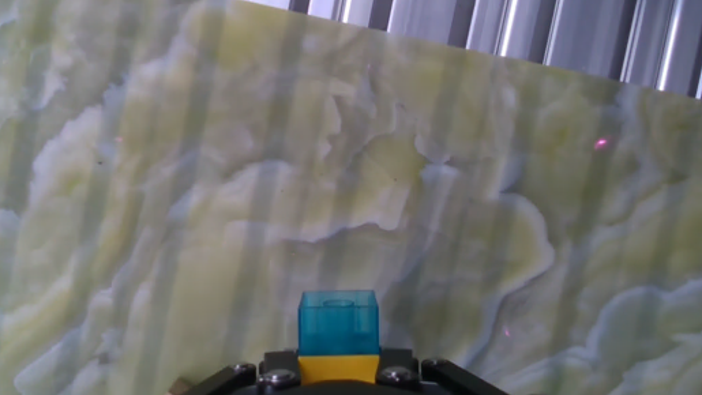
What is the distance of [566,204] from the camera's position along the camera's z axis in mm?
305

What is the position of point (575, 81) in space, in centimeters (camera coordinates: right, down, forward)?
(11.0, -5.7, 30.2)

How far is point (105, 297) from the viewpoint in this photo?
30.8cm

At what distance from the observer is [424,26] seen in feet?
0.993

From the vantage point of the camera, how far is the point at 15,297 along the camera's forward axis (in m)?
0.308

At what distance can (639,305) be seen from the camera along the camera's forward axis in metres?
0.308

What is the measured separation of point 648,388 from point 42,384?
302 mm

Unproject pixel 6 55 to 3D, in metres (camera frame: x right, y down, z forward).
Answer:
(-0.168, -0.070, 0.301)

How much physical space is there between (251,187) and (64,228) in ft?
0.309

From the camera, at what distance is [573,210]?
30.5 centimetres

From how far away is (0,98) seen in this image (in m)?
0.302

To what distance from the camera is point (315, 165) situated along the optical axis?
0.999 ft

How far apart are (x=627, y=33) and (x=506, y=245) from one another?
12.0cm

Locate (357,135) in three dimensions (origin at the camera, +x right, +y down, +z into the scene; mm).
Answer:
(3, -31, 304)

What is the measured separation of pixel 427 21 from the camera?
0.302m

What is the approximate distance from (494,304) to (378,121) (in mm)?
108

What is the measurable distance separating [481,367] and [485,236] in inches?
2.58

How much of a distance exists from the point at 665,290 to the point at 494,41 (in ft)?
0.492
